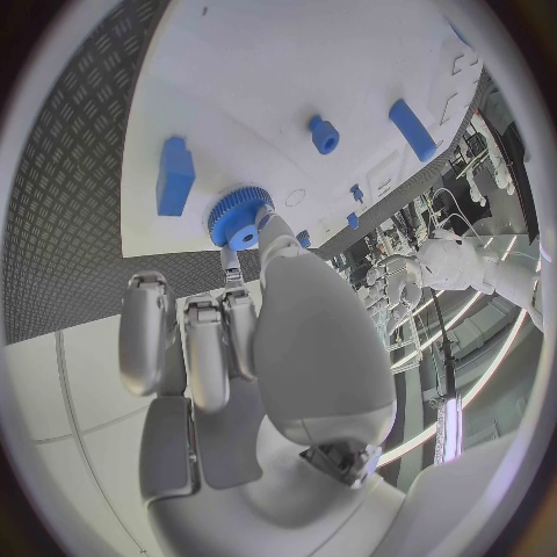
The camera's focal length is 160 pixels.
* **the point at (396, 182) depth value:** 9 inches
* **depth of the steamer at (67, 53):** No steamer in this image
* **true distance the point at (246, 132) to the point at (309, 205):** 5 inches
